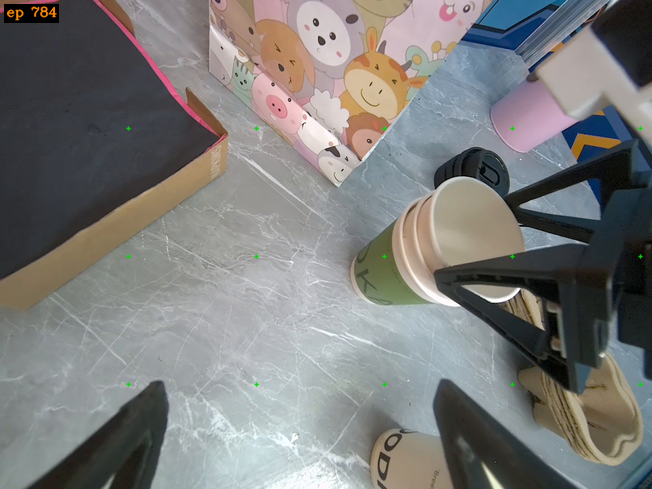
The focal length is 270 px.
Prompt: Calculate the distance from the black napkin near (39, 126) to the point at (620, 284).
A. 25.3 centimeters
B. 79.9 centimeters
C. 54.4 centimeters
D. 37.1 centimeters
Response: D. 37.1 centimeters

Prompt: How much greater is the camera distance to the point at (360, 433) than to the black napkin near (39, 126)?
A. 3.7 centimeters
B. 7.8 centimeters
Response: B. 7.8 centimeters

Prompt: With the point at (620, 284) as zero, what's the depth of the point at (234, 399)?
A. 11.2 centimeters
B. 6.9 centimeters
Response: A. 11.2 centimeters

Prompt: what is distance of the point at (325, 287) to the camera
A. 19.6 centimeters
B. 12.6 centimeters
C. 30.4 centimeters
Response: C. 30.4 centimeters

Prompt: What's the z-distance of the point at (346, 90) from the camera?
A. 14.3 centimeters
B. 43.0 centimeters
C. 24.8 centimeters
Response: C. 24.8 centimeters

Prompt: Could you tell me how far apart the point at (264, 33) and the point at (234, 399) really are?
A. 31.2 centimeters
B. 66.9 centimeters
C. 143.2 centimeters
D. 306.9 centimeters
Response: A. 31.2 centimeters

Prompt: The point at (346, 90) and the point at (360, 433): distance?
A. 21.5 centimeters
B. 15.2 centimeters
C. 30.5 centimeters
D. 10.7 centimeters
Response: C. 30.5 centimeters

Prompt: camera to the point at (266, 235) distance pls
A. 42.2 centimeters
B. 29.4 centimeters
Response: B. 29.4 centimeters

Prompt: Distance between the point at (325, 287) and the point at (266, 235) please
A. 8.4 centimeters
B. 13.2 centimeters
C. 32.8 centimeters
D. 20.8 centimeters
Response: A. 8.4 centimeters

